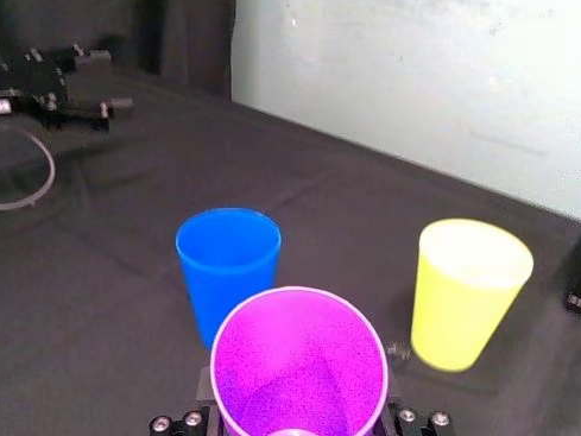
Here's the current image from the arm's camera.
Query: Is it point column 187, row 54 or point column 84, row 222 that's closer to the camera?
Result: point column 84, row 222
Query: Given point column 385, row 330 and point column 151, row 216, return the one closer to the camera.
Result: point column 385, row 330
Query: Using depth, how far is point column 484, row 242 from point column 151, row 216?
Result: 29.4 cm
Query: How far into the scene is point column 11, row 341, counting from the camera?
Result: 30.7 cm
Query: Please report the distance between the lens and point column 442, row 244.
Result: 30.1 cm
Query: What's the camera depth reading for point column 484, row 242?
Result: 30.3 cm
